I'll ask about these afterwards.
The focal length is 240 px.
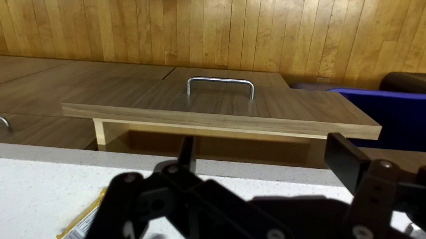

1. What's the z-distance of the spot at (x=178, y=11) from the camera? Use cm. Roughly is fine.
102
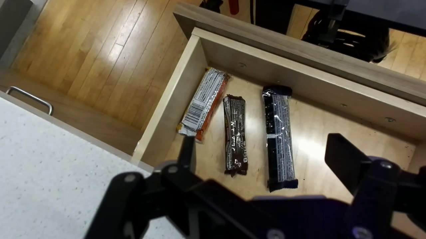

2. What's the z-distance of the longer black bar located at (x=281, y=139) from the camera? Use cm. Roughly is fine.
37
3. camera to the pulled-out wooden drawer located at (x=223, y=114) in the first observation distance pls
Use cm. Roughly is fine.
33
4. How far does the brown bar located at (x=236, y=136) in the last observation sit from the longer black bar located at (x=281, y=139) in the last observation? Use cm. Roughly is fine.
7
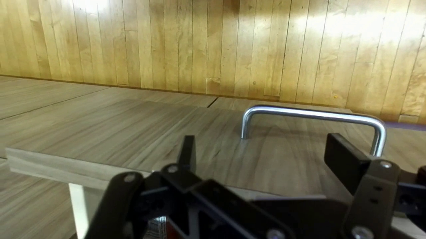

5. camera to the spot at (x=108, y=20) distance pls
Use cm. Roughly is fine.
99
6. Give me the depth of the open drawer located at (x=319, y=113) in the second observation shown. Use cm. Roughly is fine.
39
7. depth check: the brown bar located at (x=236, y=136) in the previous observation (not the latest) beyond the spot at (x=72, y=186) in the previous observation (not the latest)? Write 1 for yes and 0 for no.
1
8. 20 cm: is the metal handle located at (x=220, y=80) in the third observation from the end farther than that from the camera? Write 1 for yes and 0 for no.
1
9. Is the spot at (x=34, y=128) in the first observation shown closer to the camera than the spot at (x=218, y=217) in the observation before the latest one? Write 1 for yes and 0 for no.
0
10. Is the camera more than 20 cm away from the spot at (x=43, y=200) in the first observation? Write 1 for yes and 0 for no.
1
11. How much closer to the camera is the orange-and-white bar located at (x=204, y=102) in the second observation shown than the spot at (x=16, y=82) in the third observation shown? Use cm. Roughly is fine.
62
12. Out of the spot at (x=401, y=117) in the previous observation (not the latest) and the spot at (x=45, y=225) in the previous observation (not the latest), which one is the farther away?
spot at (x=401, y=117) in the previous observation (not the latest)
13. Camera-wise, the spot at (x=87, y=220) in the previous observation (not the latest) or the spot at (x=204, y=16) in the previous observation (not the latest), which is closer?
spot at (x=87, y=220) in the previous observation (not the latest)
